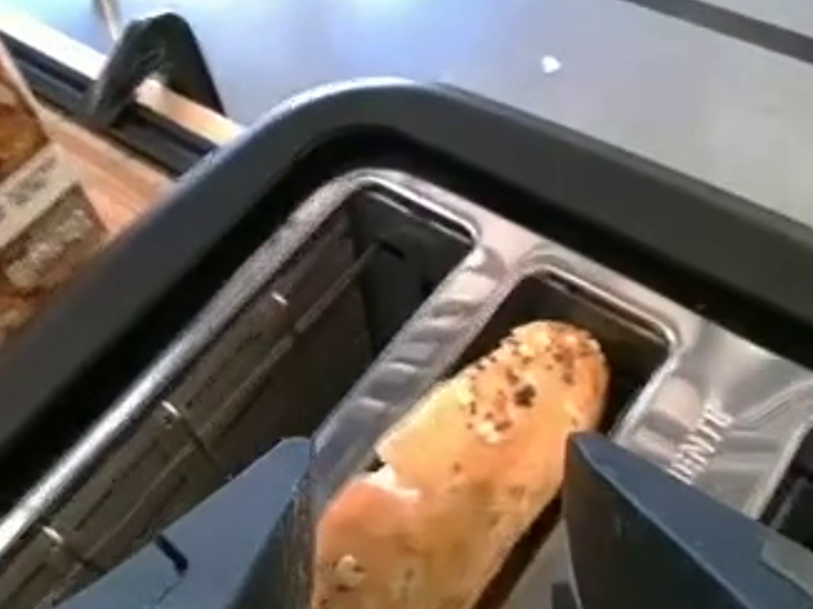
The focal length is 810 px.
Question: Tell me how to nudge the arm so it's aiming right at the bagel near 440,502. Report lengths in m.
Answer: 0.000 m to the left; 0.009 m down

